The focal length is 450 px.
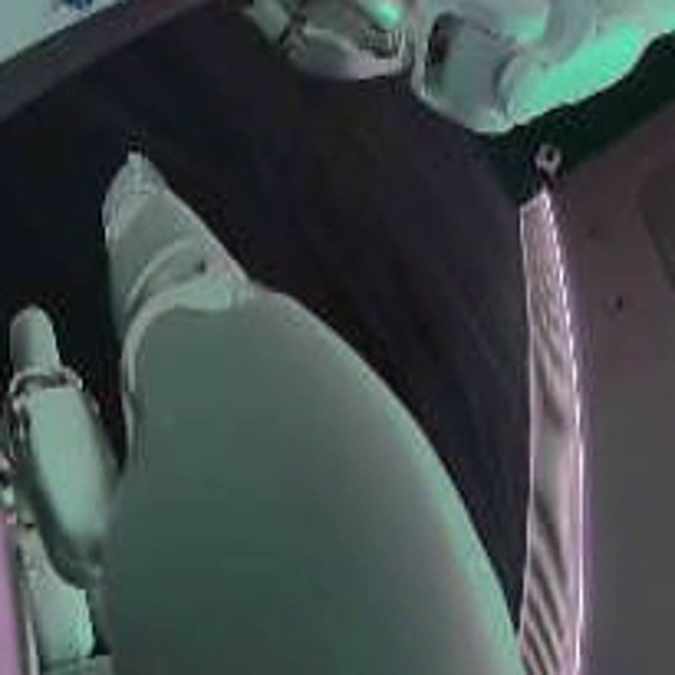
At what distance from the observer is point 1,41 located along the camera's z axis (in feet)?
0.658

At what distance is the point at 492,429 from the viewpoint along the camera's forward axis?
1606 millimetres

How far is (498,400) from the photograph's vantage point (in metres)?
1.720

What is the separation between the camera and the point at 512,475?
168.6 cm

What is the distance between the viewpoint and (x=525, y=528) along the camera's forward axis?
5.647 ft

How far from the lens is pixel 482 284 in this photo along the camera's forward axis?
6.114 ft

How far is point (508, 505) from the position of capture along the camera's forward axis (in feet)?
5.286

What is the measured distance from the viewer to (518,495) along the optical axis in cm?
170.8
